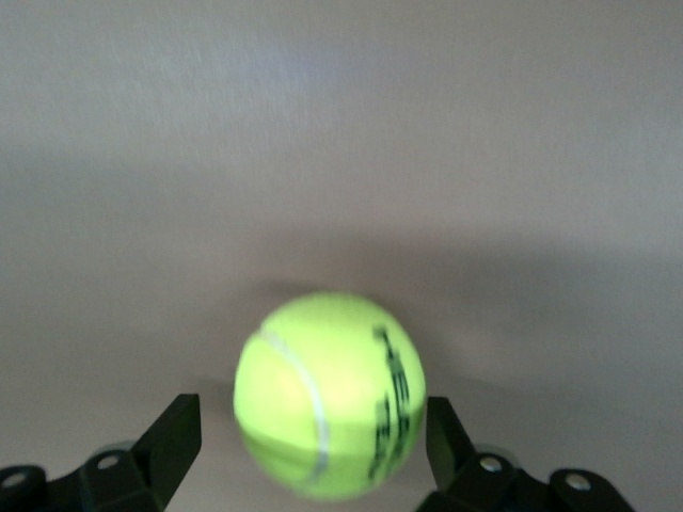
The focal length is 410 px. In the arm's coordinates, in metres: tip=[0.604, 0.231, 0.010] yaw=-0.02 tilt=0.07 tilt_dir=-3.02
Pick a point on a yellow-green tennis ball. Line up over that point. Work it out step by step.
Yellow-green tennis ball: pixel (328, 402)
Going straight down, the gripper lands at: (316, 407)
Offset right in the image ≈ 0.009 m
Offset up in the image ≈ 0.021 m
Image right, in the arm's axes = (cos(yaw), sin(yaw)) = (cos(-0.02), sin(-0.02)) = (1.000, -0.020)
Image up, in the arm's axes = (-sin(yaw), cos(yaw)) = (0.020, 1.000)
Move = offset right * image right + offset up * image up = 0.009 * (1.000, -0.020) + 0.021 * (0.020, 1.000) = (0.009, 0.021) m
Target = tip + move = (0.604, 0.231) + (0.009, 0.021) = (0.613, 0.252) m
Distance to move = sqrt(0.009^2 + 0.021^2) = 0.023 m
Already lined up (within 0.02 m)? 0.023 >= 0.02, so no
